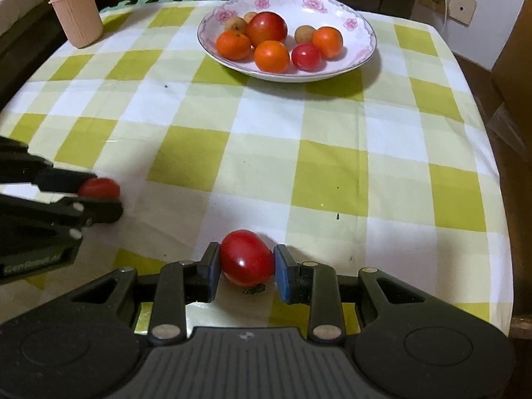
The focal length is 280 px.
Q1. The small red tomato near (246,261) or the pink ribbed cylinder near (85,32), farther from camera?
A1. The pink ribbed cylinder.

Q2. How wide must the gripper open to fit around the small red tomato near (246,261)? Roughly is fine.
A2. Around 0.03 meters.

